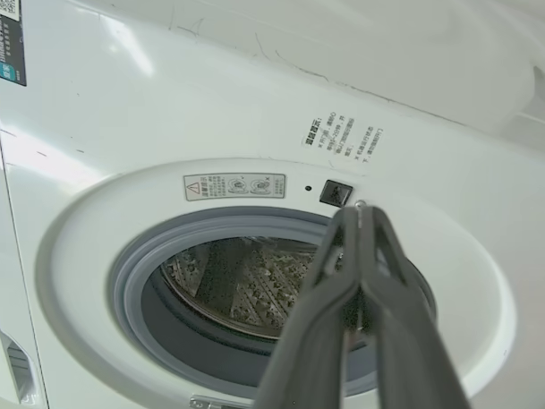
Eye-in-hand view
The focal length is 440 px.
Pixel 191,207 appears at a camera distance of 0.387 metres.
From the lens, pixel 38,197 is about 0.382 metres away.
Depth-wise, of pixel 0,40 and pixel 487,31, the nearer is pixel 0,40.
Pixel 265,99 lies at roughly 0.288 metres from the camera.
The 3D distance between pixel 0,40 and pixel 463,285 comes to 0.406 metres.
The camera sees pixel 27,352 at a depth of 0.558 metres.
